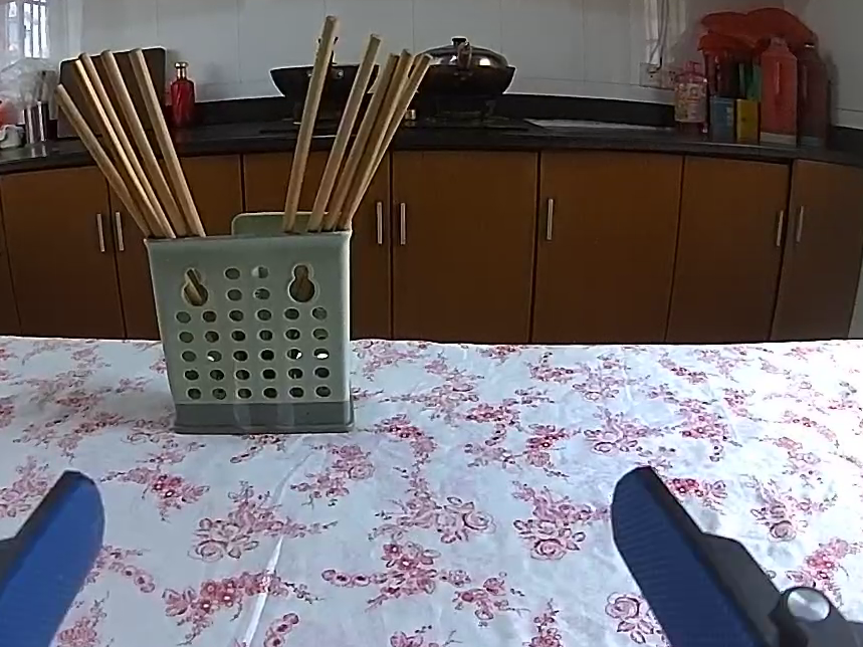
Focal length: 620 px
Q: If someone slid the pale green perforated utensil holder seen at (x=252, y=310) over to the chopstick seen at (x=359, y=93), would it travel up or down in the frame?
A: Up.
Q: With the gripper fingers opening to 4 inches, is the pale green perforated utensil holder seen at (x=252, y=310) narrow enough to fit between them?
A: No.
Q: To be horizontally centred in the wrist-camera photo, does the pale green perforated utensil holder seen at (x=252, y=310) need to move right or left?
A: Right.
